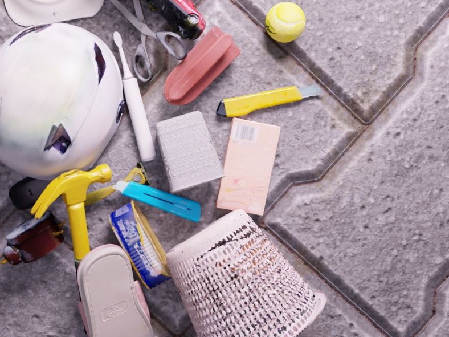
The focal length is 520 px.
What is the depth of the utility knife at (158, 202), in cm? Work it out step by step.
Opposite edges: (116, 183), (200, 213)
Actual size across the view ~ 15.3 cm
Size in pixels = sqrt((200 - 116)**2 + (213 - 183)**2) = 89 px
Distance = focal length * actual size / size in pixels = 520 * 15.3 / 89 = 89.4 cm
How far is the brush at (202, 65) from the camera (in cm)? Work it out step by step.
Opposite edges: (230, 35), (168, 102)
Actual size across the view ~ 15.0 cm
Size in pixels = sqrt((230 - 168)**2 + (102 - 35)**2) = 91 px
Distance = focal length * actual size / size in pixels = 520 * 15.0 / 91 = 85.7 cm
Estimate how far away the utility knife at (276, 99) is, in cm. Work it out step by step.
Opposite edges: (216, 110), (322, 89)
Actual size across the view ~ 18.6 cm
Size in pixels = sqrt((322 - 216)**2 + (110 - 89)**2) = 108 px
Distance = focal length * actual size / size in pixels = 520 * 18.6 / 108 = 89.6 cm
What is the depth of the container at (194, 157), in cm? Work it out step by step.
Opposite edges: (175, 116), (196, 185)
Actual size across the view ~ 11.8 cm
Size in pixels = sqrt((196 - 175)**2 + (185 - 116)**2) = 72 px
Distance = focal length * actual size / size in pixels = 520 * 11.8 / 72 = 85.2 cm
